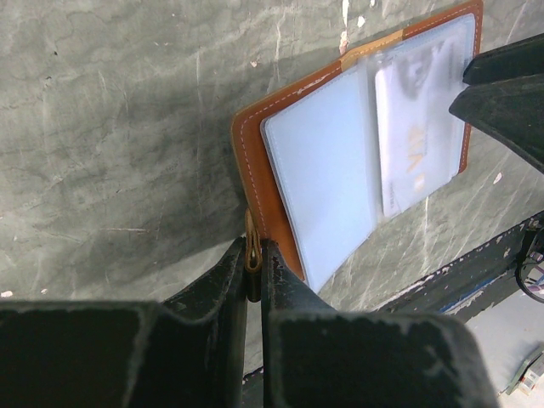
**Distance from camera to point (116, 292): does it exceed 200 millimeters?**
No.

**what is distance of point (286, 76) to the camera
(in mm)**
Roughly 136 millimeters.

**Can you tell me which is farther away, point (37, 179) or point (354, 261)?**
Point (354, 261).

**Quick one: depth of point (59, 183), in mm?**
Roughly 111 millimeters.

**Report the depth value at point (167, 156). (in mm)**
Roughly 126 millimeters.

**Point (456, 235): less than 400 millimeters from camera?**
Yes.

